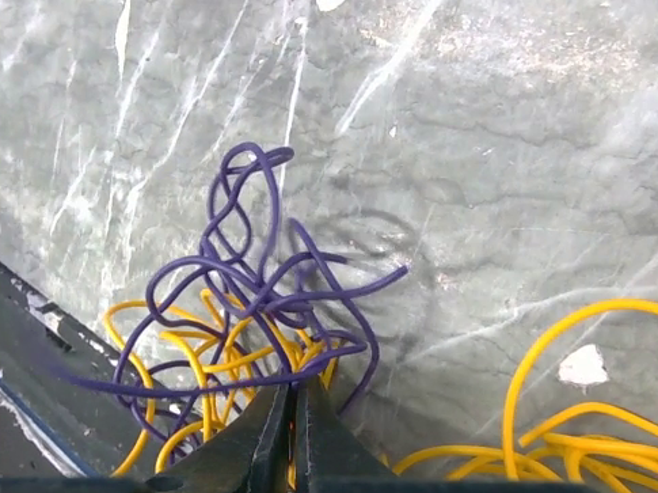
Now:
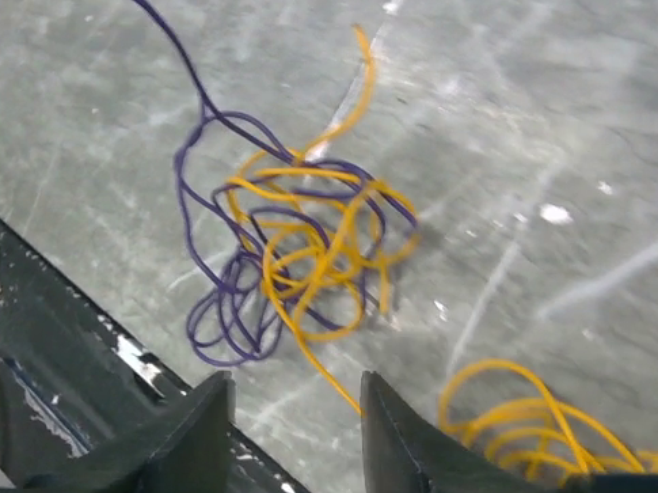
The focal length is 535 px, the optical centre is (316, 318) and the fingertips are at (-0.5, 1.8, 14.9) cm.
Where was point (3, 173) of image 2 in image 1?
out of view
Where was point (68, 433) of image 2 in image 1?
[11, 403]
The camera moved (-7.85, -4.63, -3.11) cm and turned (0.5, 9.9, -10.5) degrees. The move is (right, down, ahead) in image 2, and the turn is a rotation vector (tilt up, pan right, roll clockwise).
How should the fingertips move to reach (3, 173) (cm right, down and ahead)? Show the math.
Match in image 1: out of view, so can't triangulate
Depth by eye ≈ 29.2 cm
Right of the camera ≈ -17.3 cm
Down from the camera ≈ -8.0 cm
Offset = (right, down, depth) - fingertips = (-17.3, -8.0, 29.2) - (-0.5, 1.8, 14.9) = (-16.8, -9.8, 14.3) cm
If I closed now, would that point be between the fingertips? no
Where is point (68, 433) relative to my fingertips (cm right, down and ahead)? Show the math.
Match in image 1: (11, 403)
Lens distortion: small
With the camera's turn undone = (11, 403) rotated by (-0.5, -9.9, 10.5) degrees = (-139, 345)
Parallax in x = -139 - 68 = -207 px
Pixels from centre = -139 - 316 = -455 px
Depth = (focal length × move right - pixels from centre × move ahead) / parallax = (535 × (-7.85) - (-455) × (-3.11)) / (-207) = (-4199.75 - 1415.05) / (-207) = -5614.8 / (-207) = 27.1 cm
Right of the camera ≈ -12.7 cm
Down from the camera ≈ 5.9 cm
Offset = (right, down, depth) - fingertips = (-12.7, 5.9, 27.1) - (-0.5, 1.8, 14.9) = (-12.2, 4.1, 12.2) cm
If I closed now, would that point be between the fingertips? no
